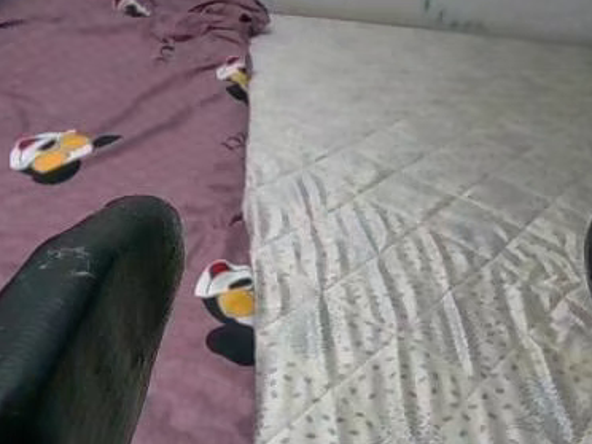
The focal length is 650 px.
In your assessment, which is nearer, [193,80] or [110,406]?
[110,406]

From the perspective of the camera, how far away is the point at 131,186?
75.7 cm

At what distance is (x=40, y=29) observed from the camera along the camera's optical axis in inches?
41.06

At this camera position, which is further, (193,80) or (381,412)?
(193,80)

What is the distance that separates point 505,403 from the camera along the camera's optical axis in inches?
22.63

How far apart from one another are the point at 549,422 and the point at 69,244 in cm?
57.0

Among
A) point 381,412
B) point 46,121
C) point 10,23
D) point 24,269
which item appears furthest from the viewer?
point 10,23

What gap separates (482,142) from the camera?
0.995 meters

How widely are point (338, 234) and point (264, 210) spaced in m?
0.094

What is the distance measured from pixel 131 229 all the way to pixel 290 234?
663 millimetres

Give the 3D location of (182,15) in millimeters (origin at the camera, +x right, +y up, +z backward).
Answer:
(-202, 368, -1159)

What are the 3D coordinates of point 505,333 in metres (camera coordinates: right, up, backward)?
(0.212, -0.113, -0.649)

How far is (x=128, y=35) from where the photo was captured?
1.070 meters

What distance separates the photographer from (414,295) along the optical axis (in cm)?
68.5

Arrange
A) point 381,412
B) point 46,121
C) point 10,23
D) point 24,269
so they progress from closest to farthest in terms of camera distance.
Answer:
point 24,269, point 381,412, point 46,121, point 10,23

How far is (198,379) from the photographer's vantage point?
0.540 metres

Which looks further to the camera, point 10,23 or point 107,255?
point 10,23

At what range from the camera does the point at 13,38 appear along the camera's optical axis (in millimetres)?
1017

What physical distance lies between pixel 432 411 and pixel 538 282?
0.803 ft

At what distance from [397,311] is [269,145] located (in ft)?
1.160

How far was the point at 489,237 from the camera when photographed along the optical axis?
0.785 meters

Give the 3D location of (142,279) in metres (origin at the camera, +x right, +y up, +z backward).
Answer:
(-0.020, -0.008, -0.088)

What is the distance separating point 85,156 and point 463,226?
47.1 centimetres
